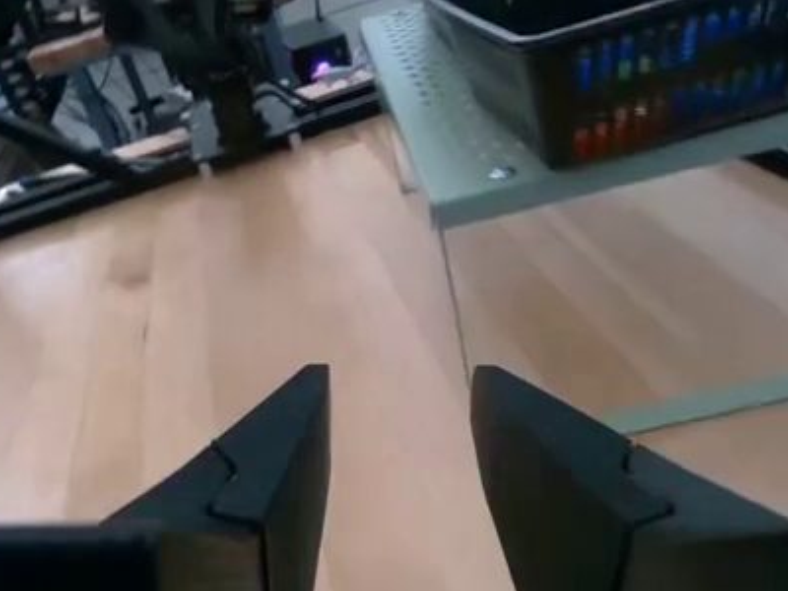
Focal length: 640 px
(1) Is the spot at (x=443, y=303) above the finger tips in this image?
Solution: Yes.
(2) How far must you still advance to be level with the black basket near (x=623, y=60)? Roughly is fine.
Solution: 12 cm from the fingertips.
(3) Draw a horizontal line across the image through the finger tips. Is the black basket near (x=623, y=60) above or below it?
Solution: In the image, the black basket near (x=623, y=60) is above the finger tips.
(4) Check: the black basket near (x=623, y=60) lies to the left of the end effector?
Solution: no
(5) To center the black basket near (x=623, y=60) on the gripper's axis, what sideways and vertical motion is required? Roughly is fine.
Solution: The gripper should go 8 cm right and 5 cm up.
